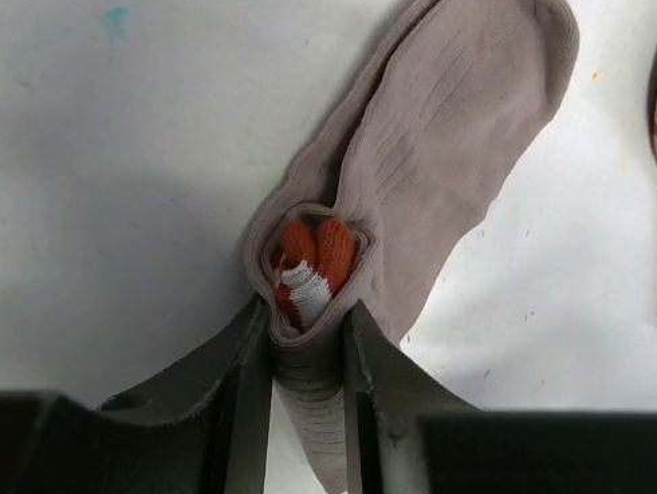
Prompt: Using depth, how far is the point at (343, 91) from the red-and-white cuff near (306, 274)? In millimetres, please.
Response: 55

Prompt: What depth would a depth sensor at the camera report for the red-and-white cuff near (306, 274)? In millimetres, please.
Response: 133

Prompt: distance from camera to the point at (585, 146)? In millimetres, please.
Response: 248

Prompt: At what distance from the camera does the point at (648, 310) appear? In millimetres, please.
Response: 401

